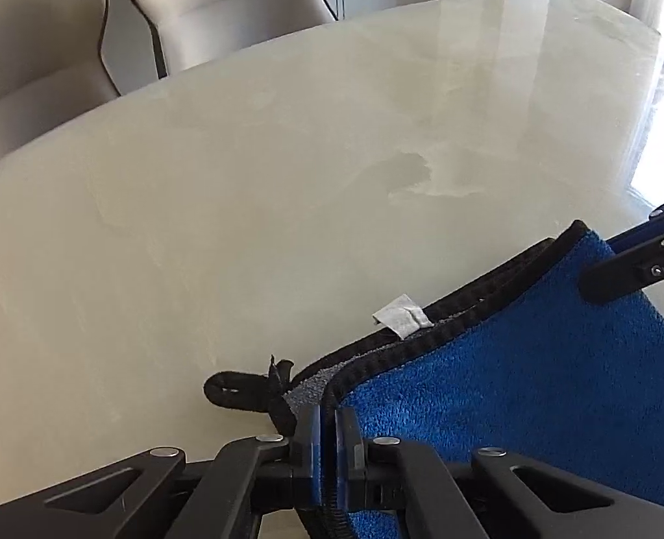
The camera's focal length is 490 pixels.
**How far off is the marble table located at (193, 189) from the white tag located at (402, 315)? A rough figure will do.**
17 centimeters or so.

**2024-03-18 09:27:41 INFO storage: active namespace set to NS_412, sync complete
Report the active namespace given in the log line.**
The active namespace is NS_412.

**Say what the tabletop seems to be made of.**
The tabletop seems to be made of polished marble or a similar stone.

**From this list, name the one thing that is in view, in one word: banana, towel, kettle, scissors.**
Towel

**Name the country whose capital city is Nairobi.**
Kenya

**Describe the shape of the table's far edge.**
The table's far edge is a smooth, rounded curve.

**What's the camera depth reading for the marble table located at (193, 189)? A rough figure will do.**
Approximately 32 centimeters.

